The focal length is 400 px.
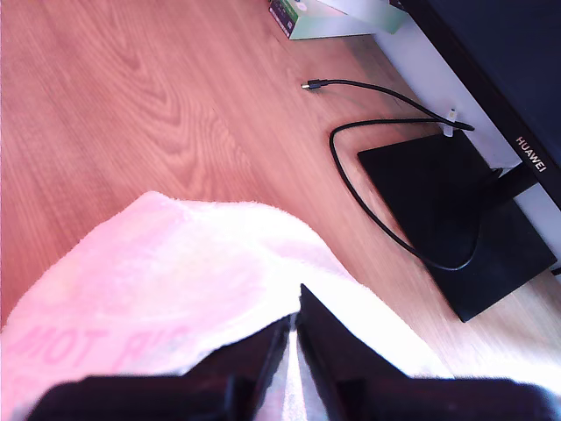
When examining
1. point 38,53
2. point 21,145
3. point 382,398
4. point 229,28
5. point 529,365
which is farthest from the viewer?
point 229,28

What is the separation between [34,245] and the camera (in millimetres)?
240

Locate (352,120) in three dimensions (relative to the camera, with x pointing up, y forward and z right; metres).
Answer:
(0.098, 0.421, 0.070)

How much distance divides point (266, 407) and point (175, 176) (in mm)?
242

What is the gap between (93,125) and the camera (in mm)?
295

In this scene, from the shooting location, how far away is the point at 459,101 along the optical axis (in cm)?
45.7

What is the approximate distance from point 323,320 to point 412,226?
0.939 feet

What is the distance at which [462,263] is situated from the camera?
36.6cm

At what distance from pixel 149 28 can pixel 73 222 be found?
0.21 m

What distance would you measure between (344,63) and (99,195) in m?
0.32

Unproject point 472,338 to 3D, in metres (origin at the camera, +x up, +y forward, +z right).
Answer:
(-0.107, 0.338, 0.158)

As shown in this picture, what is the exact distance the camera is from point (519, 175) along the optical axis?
393 mm

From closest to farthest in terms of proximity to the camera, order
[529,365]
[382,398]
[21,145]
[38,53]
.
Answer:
[382,398]
[21,145]
[38,53]
[529,365]

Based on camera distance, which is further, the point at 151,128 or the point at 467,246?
the point at 467,246

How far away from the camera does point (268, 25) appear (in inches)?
17.42

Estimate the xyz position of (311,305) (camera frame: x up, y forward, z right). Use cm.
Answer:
(-2.6, 11.0, 0.7)

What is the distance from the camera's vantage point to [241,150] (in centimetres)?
34.0

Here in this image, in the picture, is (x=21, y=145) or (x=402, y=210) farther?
(x=402, y=210)

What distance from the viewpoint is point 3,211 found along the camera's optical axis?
0.24 metres

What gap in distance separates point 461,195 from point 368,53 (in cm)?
21.5

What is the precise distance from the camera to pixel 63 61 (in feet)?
1.03

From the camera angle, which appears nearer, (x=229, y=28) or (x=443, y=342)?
(x=443, y=342)

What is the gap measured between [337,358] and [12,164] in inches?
10.40
